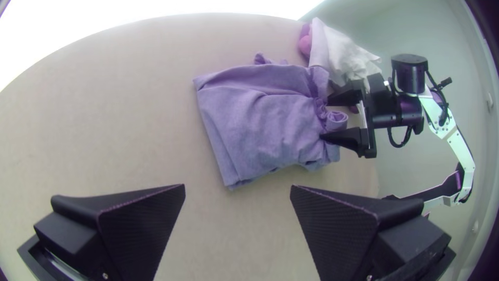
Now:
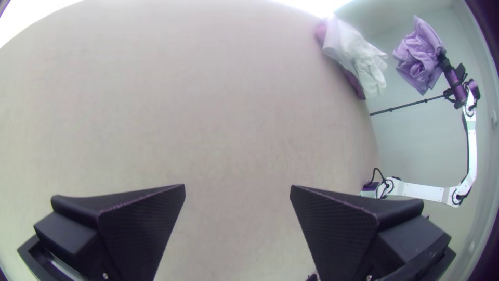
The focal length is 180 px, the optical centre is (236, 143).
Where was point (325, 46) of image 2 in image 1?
[312, 63]
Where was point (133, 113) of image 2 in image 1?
hidden
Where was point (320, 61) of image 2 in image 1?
hidden
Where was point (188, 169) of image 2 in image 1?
[170, 268]
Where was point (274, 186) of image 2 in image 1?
[260, 255]
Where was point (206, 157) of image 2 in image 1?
[184, 254]
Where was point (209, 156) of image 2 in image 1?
[187, 252]
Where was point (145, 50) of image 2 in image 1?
[89, 146]
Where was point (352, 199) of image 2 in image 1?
on the gripper
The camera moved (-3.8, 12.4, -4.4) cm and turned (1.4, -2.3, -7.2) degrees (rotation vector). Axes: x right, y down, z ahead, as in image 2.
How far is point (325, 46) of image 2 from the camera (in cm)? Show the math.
Same point in image 1: (312, 63)
Lens distortion: too large to triangulate
Estimated depth ~ 42.7 cm
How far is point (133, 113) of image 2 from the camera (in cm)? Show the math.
Same point in image 1: hidden, so can't triangulate
Estimated depth ~ 20.1 cm
